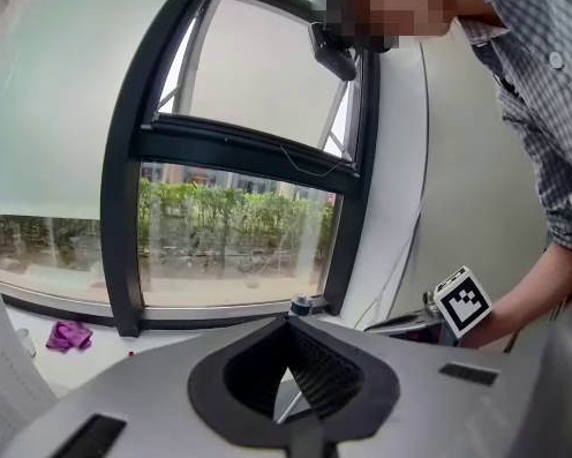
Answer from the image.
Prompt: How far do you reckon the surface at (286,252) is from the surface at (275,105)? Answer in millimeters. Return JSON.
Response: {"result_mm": 686}

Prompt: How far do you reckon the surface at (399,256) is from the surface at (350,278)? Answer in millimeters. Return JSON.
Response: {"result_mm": 287}

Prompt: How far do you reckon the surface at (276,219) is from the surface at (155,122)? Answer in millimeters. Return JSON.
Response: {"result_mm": 562}

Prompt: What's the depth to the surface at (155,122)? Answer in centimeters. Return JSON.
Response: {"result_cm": 38.7}

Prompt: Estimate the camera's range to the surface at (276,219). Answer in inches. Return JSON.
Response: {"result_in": 29.4}

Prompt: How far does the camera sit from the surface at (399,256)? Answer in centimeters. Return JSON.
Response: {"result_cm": 58.8}

